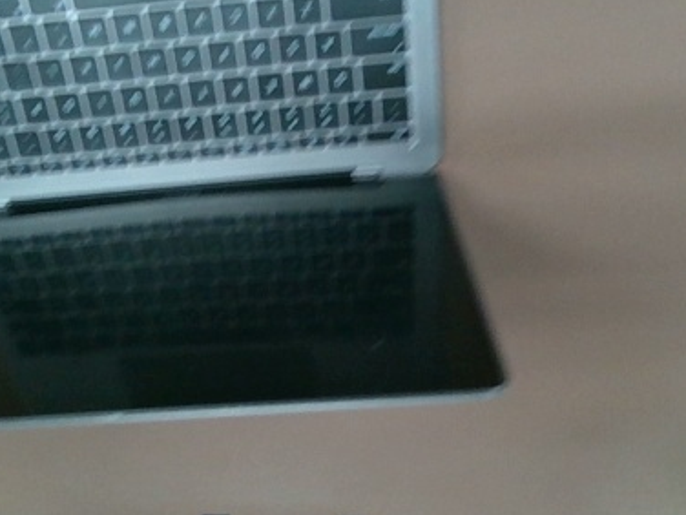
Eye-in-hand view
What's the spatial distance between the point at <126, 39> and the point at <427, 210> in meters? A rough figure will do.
0.18 m
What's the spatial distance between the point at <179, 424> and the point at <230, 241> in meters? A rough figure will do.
0.19 m
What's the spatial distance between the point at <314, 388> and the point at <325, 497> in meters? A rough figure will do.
0.30 m
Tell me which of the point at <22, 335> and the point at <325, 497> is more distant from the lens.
the point at <325, 497>
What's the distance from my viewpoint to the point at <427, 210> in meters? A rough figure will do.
0.37 m
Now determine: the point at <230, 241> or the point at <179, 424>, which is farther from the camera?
the point at <179, 424>
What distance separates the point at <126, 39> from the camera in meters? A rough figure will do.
0.38 m
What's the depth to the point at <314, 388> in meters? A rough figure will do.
0.23 m
